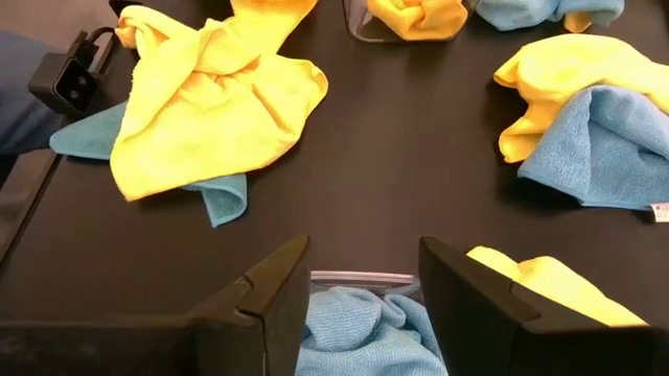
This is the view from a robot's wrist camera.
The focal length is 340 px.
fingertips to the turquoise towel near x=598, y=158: 36.5 centimetres
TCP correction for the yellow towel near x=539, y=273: 17.6 centimetres right; 12.4 centimetres down
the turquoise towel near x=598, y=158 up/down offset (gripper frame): 3.7 centimetres down
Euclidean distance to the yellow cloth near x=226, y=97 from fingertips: 27.4 centimetres
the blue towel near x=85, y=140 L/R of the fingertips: left
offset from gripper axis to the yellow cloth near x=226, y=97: 11.9 centimetres left; 2.5 centimetres up
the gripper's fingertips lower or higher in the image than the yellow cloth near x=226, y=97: lower
